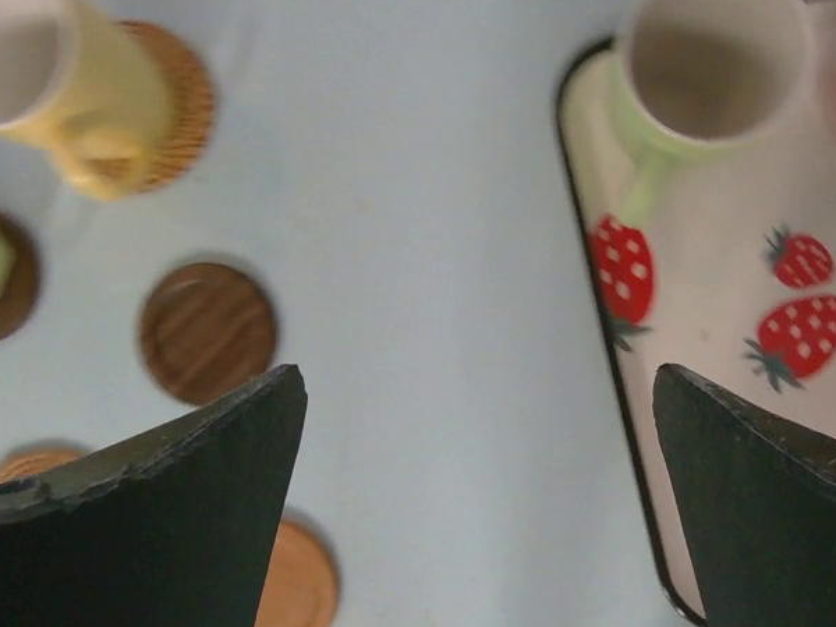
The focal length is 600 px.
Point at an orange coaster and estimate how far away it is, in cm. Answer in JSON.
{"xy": [300, 592], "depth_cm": 36.8}
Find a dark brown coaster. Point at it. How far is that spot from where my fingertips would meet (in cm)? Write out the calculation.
Where the fingertips would meet: at (477, 378), depth ≈ 14.9 cm
Dark brown coaster: at (206, 321), depth ≈ 37.2 cm
Forward = object depth - fingertip depth = 37.2 - 14.9 = 22.3 cm
Right of the fingertips ≈ -17.0 cm
Down from the fingertips ≈ -1.0 cm
Distance = sqrt(forward^2 + right^2 + down^2) = sqrt(22.3^2 + (-17.0)^2 + (-1.0)^2) = 28.1 cm
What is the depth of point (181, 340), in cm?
37.3
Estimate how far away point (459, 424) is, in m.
0.367
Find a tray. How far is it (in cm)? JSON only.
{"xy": [747, 198], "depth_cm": 35.3}
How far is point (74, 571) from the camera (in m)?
0.065
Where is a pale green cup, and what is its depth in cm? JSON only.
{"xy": [715, 48], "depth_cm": 30.5}
